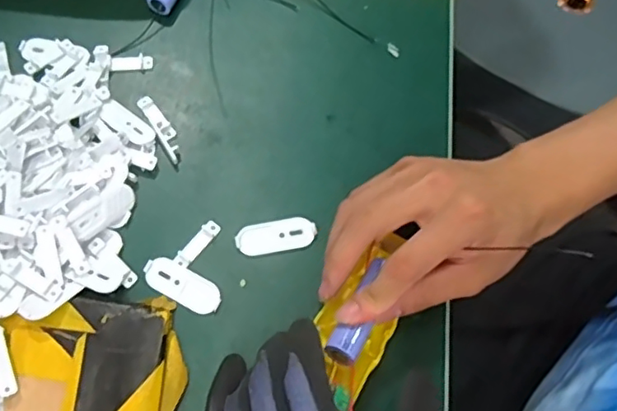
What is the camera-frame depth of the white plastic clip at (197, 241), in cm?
37.2
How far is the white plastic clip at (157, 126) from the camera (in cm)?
40.0
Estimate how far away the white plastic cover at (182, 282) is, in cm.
36.1
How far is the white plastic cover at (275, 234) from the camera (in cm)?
37.4
